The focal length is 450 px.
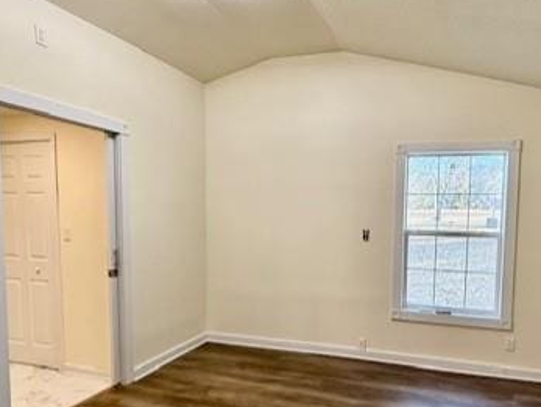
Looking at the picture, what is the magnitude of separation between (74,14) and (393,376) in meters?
3.46

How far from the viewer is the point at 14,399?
3.34m

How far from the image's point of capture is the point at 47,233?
393 cm

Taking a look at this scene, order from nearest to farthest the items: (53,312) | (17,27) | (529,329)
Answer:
(17,27), (529,329), (53,312)

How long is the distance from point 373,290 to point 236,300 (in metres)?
1.39

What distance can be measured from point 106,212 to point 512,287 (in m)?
3.22

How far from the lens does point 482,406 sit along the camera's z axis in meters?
2.89

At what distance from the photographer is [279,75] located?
4.26 meters

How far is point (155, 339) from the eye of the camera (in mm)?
3851

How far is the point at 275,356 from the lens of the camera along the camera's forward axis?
13.3 ft

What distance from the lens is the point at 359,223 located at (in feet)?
12.9

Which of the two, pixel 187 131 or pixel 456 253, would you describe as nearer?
pixel 456 253

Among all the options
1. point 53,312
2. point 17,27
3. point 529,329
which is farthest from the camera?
point 53,312

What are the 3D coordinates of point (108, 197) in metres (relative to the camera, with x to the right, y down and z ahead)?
(-1.18, -0.03, 3.50)

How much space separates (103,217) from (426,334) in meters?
2.81

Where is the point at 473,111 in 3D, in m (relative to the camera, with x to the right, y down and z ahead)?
(1.66, -0.74, 3.54)

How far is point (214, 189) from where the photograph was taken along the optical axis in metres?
4.53

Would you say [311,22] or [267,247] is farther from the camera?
[267,247]

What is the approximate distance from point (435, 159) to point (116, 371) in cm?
308

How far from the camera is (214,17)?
11.0 feet

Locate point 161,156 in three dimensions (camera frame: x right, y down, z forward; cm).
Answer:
(-89, -37, 395)

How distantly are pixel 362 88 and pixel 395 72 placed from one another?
303 mm

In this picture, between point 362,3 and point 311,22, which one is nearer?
point 362,3
